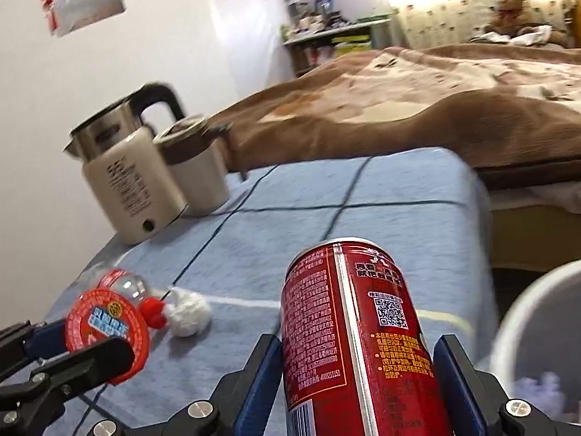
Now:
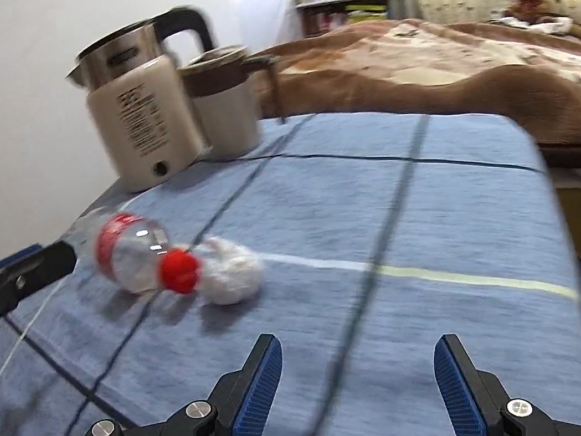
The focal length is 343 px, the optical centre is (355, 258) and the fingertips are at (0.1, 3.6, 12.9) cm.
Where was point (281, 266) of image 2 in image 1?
[225, 307]
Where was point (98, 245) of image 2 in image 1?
[96, 295]
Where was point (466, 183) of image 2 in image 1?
[383, 224]
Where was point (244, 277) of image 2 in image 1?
[193, 316]
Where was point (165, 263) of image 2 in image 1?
[142, 307]
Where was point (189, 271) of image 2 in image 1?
[158, 313]
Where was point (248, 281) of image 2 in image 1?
[196, 319]
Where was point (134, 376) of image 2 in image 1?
[123, 389]
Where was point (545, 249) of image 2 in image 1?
[440, 280]
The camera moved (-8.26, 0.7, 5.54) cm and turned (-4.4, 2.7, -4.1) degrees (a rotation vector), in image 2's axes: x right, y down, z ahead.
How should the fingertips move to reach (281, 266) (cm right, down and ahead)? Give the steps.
In image 1: (225, 307)
Lens distortion: too large to triangulate
Depth ≈ 24.0 cm
Right of the camera = (x - centre x) * depth / focal length = (281 - 355) * 24.0 / 343 = -5.2 cm
Down from the camera = (y - centre y) * depth / focal length = (266 - 258) * 24.0 / 343 = 0.6 cm
From the fingertips = (right, down, depth) - fingertips = (-5.2, 0.6, 24.0) - (0.1, 3.6, 12.9) = (-5.3, -3.0, 11.1) cm
Would the fingertips close on that exact spot? no
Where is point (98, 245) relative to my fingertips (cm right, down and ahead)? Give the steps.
In image 1: (96, 295)
Lens distortion: too large to triangulate
Depth ≈ 21.0 cm
Right of the camera ≈ -19.9 cm
Down from the camera ≈ -1.0 cm
From the fingertips = (right, down, depth) - fingertips = (-19.9, -1.0, 21.0) - (0.1, 3.6, 12.9) = (-20.0, -4.6, 8.1) cm
Would the fingertips close on that exact spot? no
